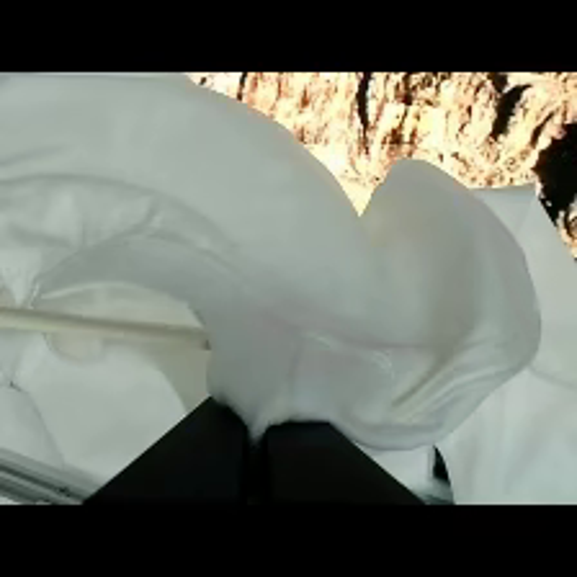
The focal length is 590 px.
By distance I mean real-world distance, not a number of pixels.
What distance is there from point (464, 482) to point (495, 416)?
56mm

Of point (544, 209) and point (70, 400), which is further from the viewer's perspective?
point (70, 400)

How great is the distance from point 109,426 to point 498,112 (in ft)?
1.181

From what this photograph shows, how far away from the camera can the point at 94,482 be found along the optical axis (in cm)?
50.8

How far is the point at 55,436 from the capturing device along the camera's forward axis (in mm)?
502

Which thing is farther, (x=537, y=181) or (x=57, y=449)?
(x=57, y=449)

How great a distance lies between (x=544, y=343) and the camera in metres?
0.376

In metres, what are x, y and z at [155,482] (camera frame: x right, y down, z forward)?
(-0.024, 0.041, 0.148)

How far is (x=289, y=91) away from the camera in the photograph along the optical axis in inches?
14.44

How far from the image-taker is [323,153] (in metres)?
0.373

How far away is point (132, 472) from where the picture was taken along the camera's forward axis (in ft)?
0.494

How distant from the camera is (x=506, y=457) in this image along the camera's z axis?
40.8 centimetres

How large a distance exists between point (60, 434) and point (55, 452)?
0.025 metres

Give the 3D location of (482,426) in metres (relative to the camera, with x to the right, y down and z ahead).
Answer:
(0.159, 0.073, 0.404)

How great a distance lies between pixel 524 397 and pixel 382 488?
0.290 m

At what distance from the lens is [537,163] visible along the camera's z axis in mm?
346

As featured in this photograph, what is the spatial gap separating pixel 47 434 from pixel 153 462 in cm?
38.7

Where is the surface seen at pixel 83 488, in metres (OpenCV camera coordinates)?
(-0.146, 0.147, 0.516)

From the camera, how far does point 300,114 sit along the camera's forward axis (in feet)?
1.212

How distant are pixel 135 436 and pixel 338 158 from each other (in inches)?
10.60

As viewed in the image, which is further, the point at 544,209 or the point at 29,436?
the point at 29,436
